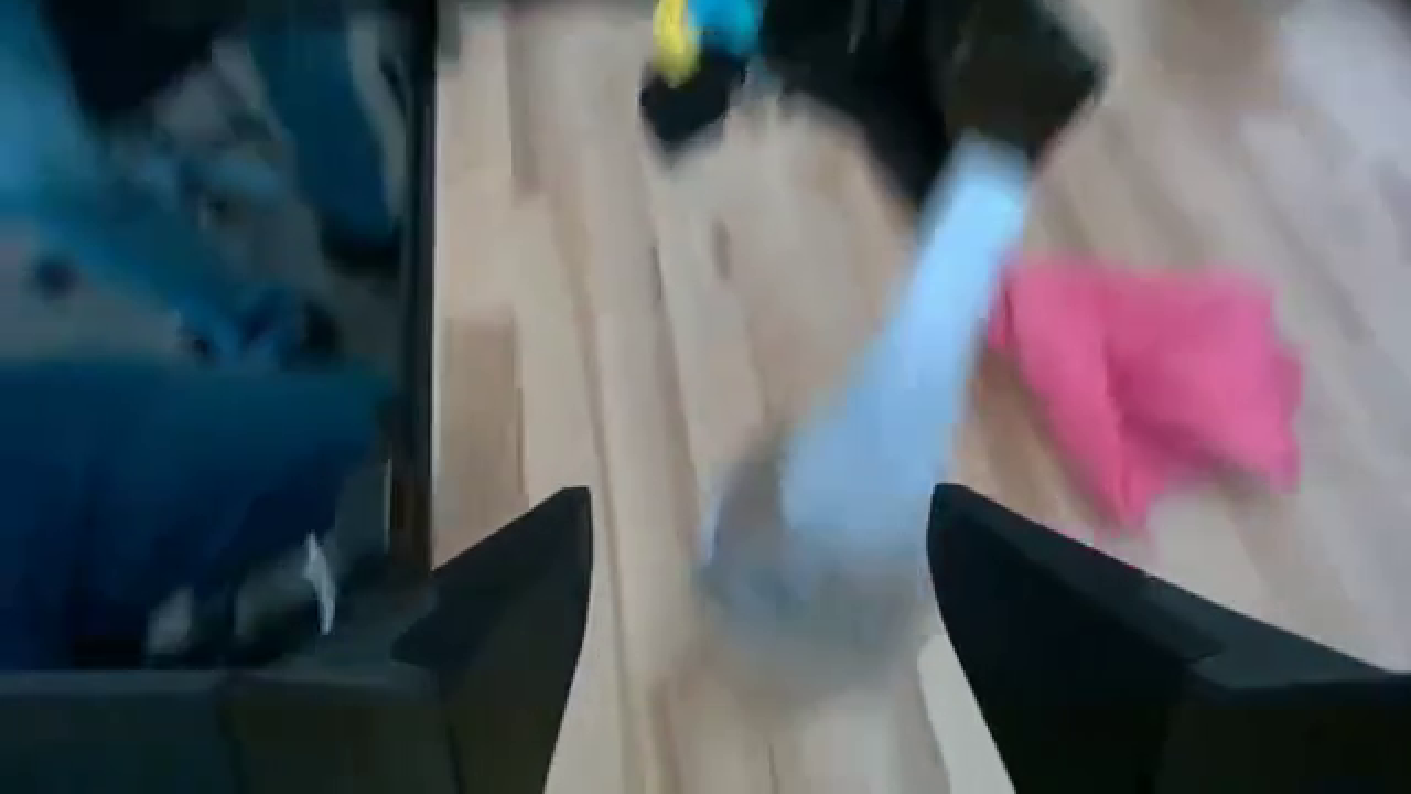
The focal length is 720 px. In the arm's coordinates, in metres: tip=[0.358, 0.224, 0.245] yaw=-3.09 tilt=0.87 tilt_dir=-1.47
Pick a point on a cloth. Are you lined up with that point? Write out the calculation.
Cloth: at (1149, 353)
Spot straight below the gripper: (758, 704)
Offset right in the picture ≈ 0.210 m
Offset up in the picture ≈ 0.163 m
Picture right, in the arm's axes = (cos(yaw), sin(yaw)) = (cos(-3.09), sin(-3.09)) = (-0.999, -0.052)
Picture up, in the arm's axes = (-sin(yaw), cos(yaw)) = (0.052, -0.999)
Move = offset right × picture right + offset up × picture up = 0.210 × (-0.999, -0.052) + 0.163 × (0.052, -0.999) = (-0.201, -0.174) m
New position = tip + move = (0.358, 0.224) + (-0.201, -0.174) = (0.157, 0.050) m
Distance to move = √((-0.201)² + (-0.174)²) = 0.266 m
Lined up (within 0.02 m)? 0.266 ≥ 0.02, so no
